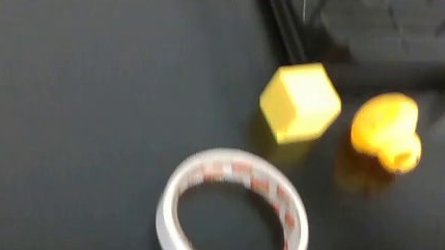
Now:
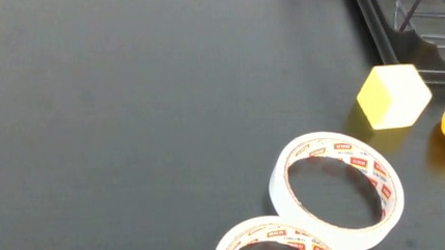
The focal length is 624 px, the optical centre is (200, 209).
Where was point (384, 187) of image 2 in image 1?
[287, 215]
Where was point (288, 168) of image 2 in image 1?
[179, 199]
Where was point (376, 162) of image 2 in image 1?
[278, 186]
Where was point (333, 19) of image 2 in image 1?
[236, 2]
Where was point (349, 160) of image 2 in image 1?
[249, 183]
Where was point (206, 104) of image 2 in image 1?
[84, 113]
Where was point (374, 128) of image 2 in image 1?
[278, 139]
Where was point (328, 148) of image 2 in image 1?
[225, 171]
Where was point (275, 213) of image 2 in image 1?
out of view
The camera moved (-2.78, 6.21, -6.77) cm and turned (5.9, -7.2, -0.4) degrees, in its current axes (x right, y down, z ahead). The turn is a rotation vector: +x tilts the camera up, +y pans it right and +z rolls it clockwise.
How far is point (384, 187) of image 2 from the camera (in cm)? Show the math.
In image 1: (287, 215)
Lens distortion: small
With the camera's turn undone = (287, 215) rotated by (-5.9, 7.2, 0.4) degrees = (369, 282)
Shift in y = 282 - 187 = 95 px
Pixels from centre = 282 - 209 = 73 px
Depth = (focal length * move down - pixels from centre * move ahead) / shift = (624 * 6.21 - 73 * (-6.77)) / 95 = (3875.04 - (-494.21)) / 95 = 4369.25 / 95 = 46.0 cm
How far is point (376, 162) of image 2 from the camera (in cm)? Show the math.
In image 1: (278, 186)
Lens distortion: small
With the camera's turn undone = (278, 186) rotated by (-5.9, 7.2, 0.4) degrees = (360, 251)
Shift in y = 251 - 162 = 89 px
Pixels from centre = 251 - 209 = 42 px
Depth = (focal length * move down - pixels from centre * move ahead) / shift = (624 * 6.21 - 42 * (-6.77)) / 89 = (3875.04 - (-284.34)) / 89 = 4159.38 / 89 = 46.7 cm
